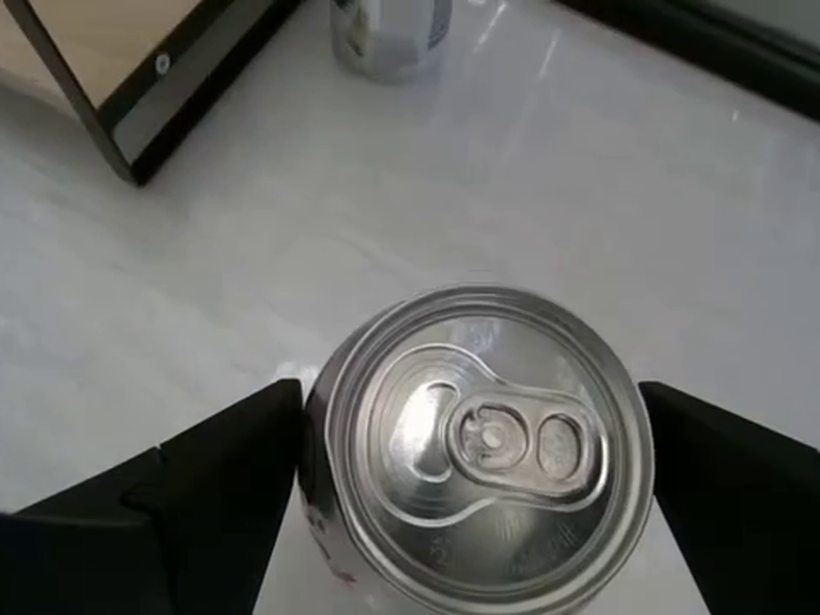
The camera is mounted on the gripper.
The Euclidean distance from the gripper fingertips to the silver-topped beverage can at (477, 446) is 22mm.
